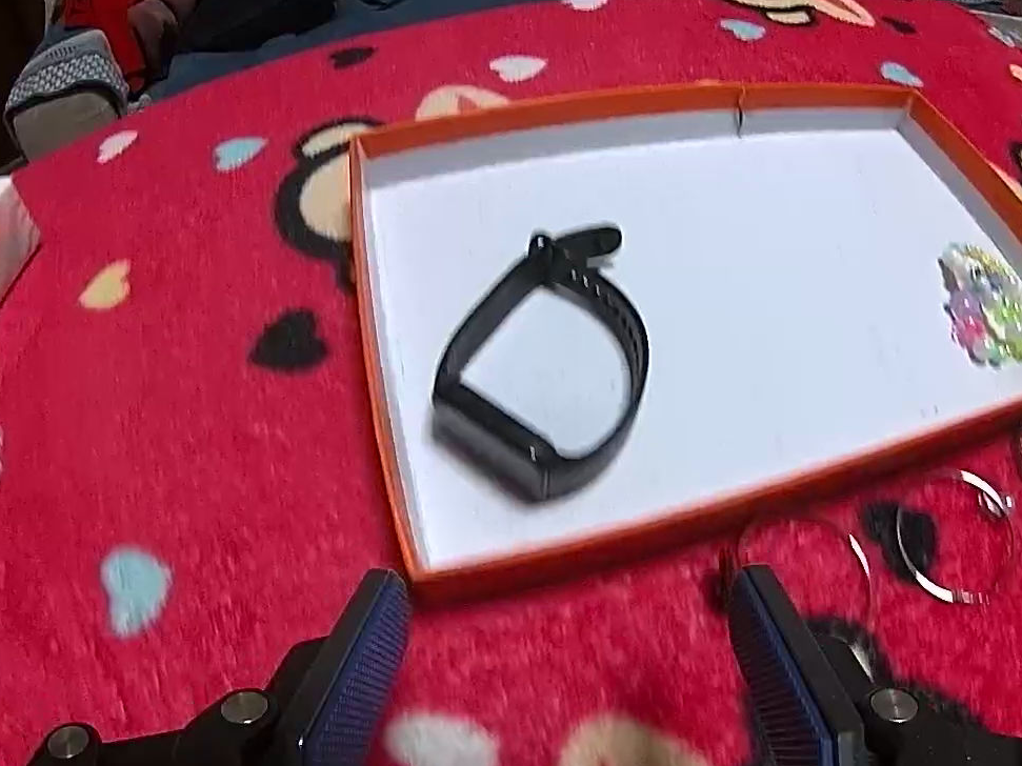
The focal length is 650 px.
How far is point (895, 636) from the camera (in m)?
0.17
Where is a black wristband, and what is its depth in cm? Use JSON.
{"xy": [509, 448], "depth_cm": 17.9}
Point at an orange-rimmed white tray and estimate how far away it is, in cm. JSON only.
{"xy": [789, 220], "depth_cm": 26.8}
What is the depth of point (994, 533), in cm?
19.5
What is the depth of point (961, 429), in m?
0.19
